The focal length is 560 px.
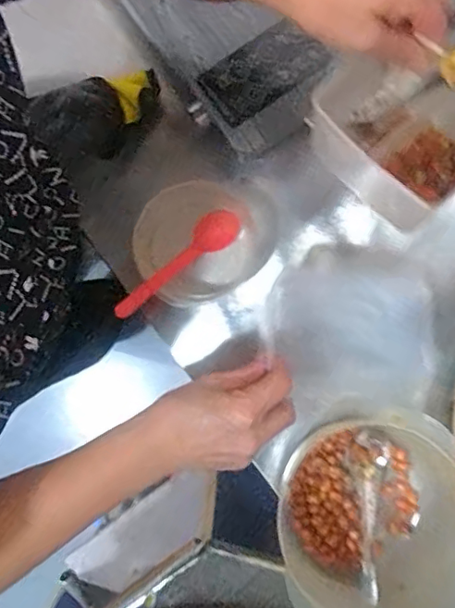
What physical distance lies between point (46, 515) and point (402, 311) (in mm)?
363

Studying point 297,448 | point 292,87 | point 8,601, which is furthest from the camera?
point 8,601

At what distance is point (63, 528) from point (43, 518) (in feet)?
0.06

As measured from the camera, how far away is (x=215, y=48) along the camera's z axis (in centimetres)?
50.7

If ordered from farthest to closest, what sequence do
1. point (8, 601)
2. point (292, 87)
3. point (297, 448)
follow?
point (8, 601), point (297, 448), point (292, 87)

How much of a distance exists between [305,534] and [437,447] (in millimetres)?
150

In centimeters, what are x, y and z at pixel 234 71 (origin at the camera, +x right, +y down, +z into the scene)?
(0.7, -21.6, 50.5)

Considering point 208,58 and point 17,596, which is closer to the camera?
point 208,58

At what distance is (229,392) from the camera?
43.1 centimetres

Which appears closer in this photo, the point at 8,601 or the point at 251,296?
the point at 251,296

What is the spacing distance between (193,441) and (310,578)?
0.18 meters

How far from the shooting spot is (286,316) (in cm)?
55.7

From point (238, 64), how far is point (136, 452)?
0.35 m

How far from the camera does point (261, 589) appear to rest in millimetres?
521

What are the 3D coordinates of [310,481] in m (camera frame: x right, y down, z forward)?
(0.077, 0.166, 0.543)

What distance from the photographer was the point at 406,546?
21.24 inches

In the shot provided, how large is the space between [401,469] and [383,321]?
0.14m

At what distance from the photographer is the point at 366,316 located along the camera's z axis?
0.55 metres

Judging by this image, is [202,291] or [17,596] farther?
[17,596]

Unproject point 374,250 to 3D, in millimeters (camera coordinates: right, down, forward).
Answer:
(145, -54, 557)

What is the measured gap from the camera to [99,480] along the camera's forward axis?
421 millimetres

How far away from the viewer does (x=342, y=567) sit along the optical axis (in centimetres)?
53.2

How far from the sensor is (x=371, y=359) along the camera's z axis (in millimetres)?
551
